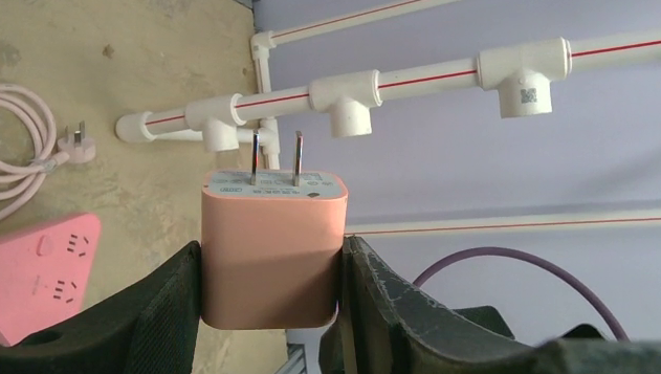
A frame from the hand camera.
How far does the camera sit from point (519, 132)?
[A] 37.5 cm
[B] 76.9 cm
B
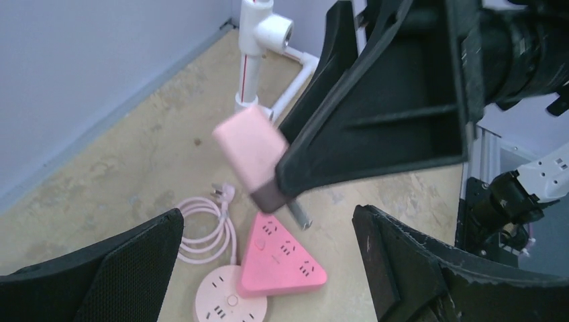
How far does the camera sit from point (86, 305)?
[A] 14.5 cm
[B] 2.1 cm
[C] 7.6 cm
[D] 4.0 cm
C
